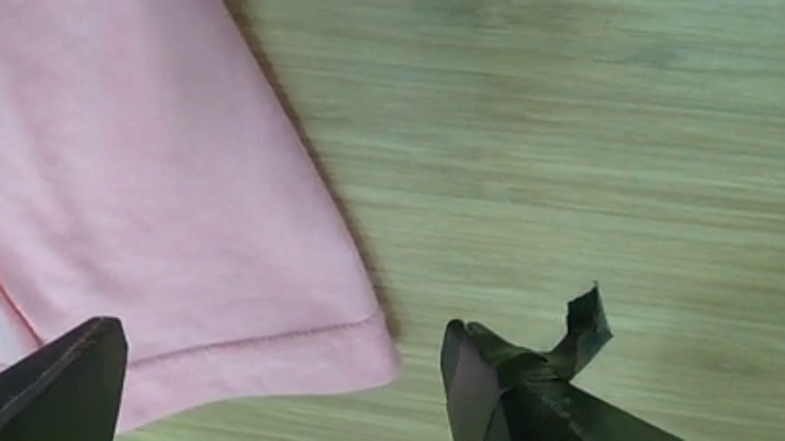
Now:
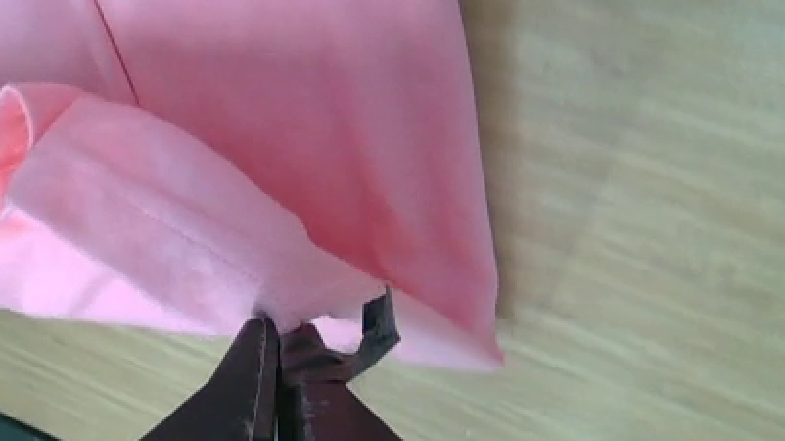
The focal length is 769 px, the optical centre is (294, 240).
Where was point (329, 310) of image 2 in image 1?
moved
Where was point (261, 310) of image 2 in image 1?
moved
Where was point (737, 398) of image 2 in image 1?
[576, 174]
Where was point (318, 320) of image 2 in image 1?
moved
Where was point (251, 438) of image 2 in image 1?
on the gripper
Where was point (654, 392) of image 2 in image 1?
[479, 198]
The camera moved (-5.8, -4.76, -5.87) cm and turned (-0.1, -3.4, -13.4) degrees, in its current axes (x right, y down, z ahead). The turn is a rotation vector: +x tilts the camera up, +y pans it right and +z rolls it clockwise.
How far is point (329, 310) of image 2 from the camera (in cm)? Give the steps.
In image 1: it moved, so can't triangulate
Depth by eye: about 15.4 cm
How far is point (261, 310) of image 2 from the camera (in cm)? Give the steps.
In image 1: it moved, so can't triangulate
Depth by eye: about 15.7 cm
